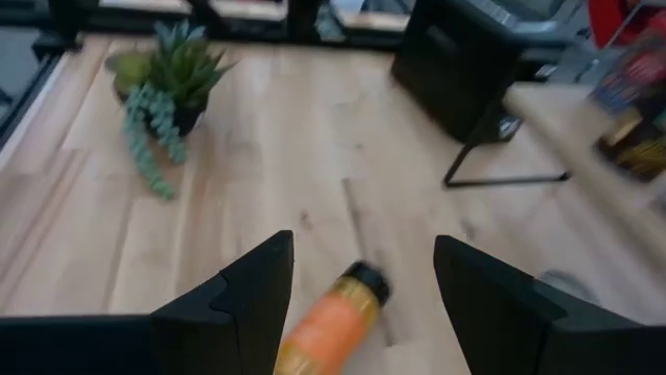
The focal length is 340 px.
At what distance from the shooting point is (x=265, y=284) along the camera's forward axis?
0.073m

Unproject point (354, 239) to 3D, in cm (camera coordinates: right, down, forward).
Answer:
(2.1, 5.2, 35.6)

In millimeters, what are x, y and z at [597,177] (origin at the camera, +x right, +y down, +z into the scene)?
(197, -9, 250)

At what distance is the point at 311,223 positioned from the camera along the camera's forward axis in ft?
1.182

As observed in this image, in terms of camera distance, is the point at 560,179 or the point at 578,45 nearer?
the point at 560,179

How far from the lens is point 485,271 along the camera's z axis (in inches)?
3.11

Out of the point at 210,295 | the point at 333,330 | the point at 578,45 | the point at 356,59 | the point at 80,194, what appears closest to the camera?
the point at 210,295

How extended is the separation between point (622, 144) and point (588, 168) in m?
0.026

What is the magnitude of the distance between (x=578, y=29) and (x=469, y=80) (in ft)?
9.954

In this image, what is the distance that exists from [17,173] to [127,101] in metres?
0.129

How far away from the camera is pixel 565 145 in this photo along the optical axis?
0.272 m

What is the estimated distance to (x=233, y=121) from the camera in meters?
0.449

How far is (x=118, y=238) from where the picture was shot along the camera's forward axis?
312 mm

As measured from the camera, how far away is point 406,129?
499 millimetres

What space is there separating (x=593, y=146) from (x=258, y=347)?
0.314 metres

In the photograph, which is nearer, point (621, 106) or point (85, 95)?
point (621, 106)

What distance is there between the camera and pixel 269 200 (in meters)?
0.371
